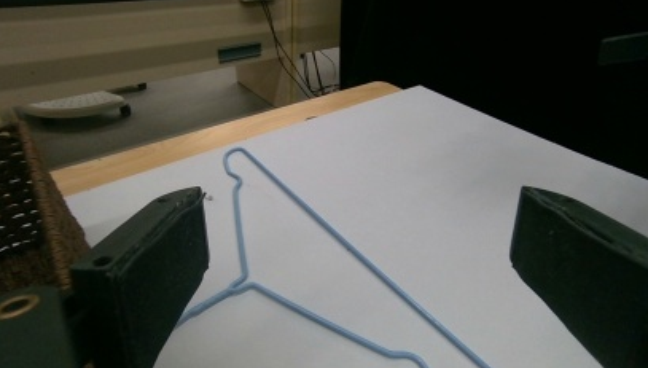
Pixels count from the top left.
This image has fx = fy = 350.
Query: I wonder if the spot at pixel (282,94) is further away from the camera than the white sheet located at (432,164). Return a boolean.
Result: true
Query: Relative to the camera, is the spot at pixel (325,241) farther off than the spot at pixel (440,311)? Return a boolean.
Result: true
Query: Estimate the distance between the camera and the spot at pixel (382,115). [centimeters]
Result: about 58.5 cm
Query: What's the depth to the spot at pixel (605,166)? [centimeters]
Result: about 49.6 cm
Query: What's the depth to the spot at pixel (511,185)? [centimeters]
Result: about 44.3 cm
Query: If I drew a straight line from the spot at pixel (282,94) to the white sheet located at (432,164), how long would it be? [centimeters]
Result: about 141.6 cm
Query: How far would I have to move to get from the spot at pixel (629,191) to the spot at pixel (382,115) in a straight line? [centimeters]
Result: about 35.3 cm
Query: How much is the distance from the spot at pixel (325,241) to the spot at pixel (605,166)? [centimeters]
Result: about 43.9 cm
